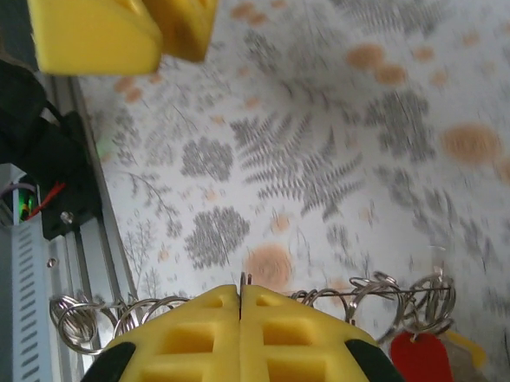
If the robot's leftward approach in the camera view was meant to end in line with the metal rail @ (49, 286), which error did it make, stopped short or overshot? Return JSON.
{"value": "stopped short"}

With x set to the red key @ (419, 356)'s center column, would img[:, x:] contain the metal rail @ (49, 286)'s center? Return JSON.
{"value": "no"}

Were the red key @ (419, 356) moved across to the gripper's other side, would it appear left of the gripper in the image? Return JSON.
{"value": "yes"}

